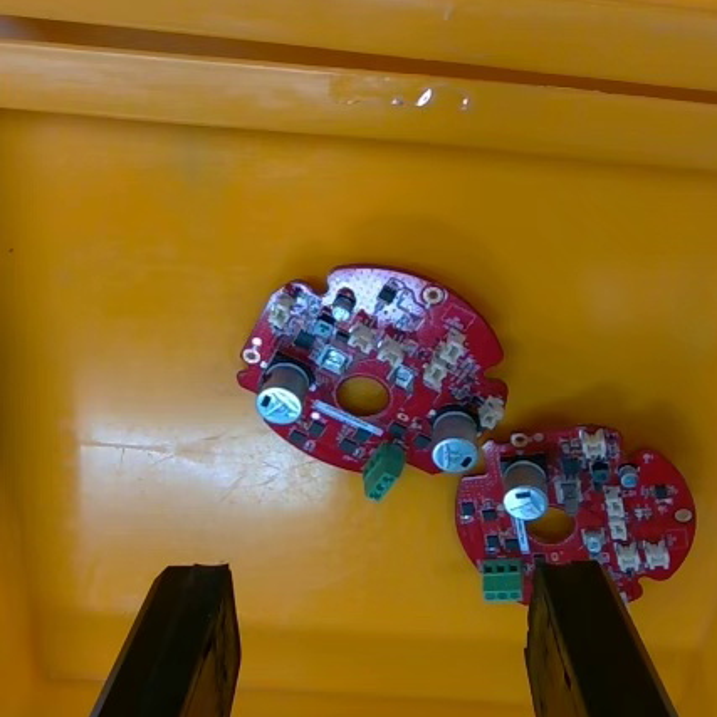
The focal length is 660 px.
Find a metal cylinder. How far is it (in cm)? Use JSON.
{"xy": [524, 487], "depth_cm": 23.7}
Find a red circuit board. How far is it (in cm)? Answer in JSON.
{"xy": [398, 331], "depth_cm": 22.4}
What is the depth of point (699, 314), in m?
0.235
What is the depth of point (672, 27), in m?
0.140
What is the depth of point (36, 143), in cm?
21.4
